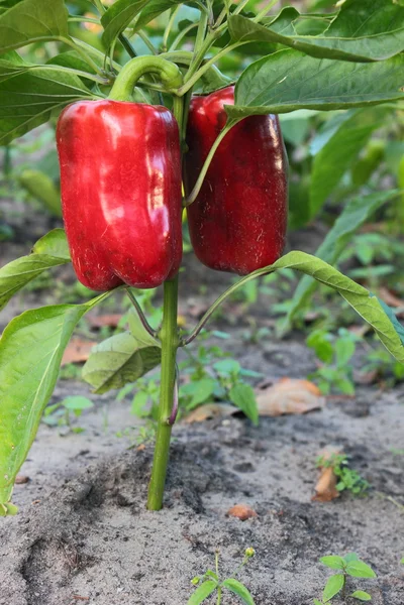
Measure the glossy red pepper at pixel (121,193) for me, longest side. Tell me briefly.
around 10.2 centimetres
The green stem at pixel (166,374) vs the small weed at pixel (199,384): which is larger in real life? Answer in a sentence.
It's the green stem.
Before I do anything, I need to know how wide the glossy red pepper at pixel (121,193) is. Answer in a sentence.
My estimate is 6.4 centimetres.
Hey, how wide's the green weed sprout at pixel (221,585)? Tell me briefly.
Around 4.5 centimetres, I'd say.
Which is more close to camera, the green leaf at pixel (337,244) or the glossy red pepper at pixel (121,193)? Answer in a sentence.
The closer one is the glossy red pepper.
